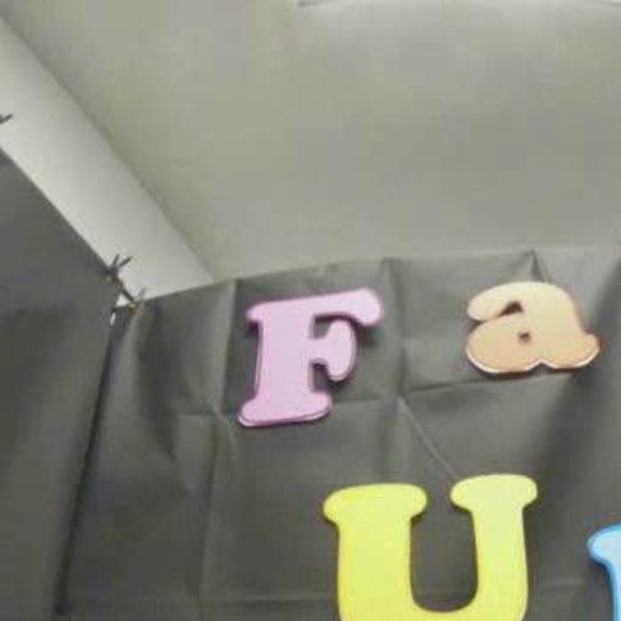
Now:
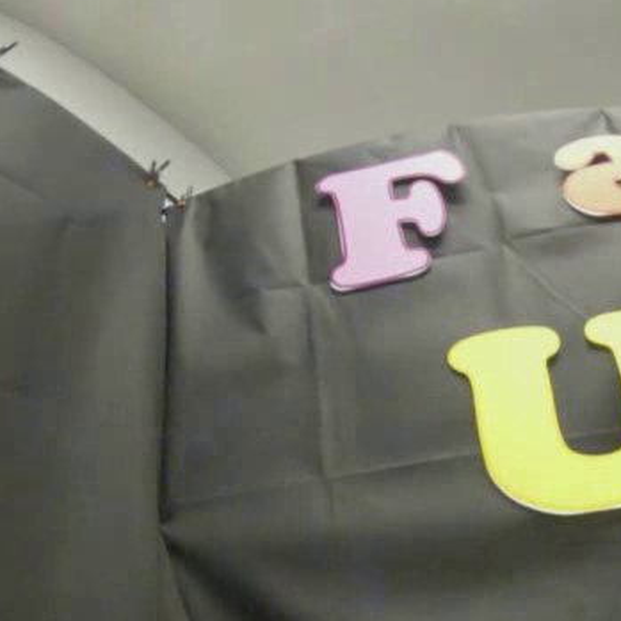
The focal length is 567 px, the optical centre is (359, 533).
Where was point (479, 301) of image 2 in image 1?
[365, 451]
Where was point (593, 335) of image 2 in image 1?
[458, 497]
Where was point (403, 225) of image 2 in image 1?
[314, 365]
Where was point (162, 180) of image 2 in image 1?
[121, 277]
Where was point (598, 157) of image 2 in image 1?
[511, 307]
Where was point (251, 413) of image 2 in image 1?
[147, 529]
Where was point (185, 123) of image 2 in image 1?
[175, 207]
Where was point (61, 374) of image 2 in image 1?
out of view
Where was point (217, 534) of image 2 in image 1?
out of view
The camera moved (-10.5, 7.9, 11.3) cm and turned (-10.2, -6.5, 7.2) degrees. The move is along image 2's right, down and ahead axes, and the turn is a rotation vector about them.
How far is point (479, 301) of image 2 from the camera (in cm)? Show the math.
Match in image 1: (365, 451)
Lens distortion: too large to triangulate
Depth ≈ 83.9 cm
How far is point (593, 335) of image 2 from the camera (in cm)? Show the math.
Match in image 1: (458, 497)
Lens distortion: too large to triangulate
Depth ≈ 76.6 cm
